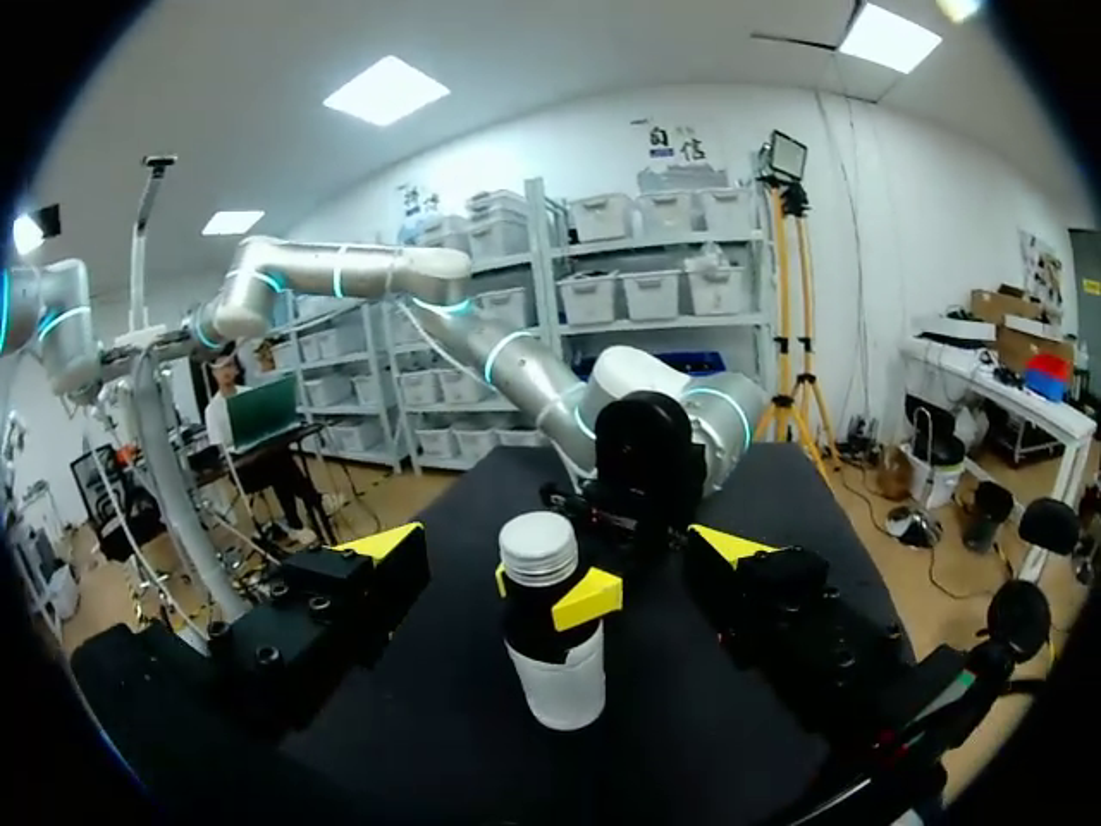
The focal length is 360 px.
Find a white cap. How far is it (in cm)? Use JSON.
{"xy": [537, 541], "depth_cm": 17.4}
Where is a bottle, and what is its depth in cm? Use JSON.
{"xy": [559, 663], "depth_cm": 17.5}
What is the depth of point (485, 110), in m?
1.935
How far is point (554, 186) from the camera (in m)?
2.141
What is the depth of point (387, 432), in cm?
236.2
